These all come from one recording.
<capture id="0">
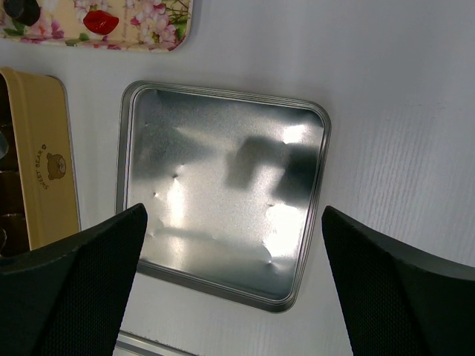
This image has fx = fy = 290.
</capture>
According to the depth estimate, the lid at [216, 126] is 255 millimetres from the camera.
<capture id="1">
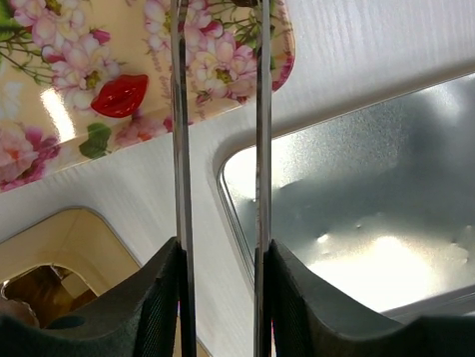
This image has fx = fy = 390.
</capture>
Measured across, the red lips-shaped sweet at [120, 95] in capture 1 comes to 19 millimetres.
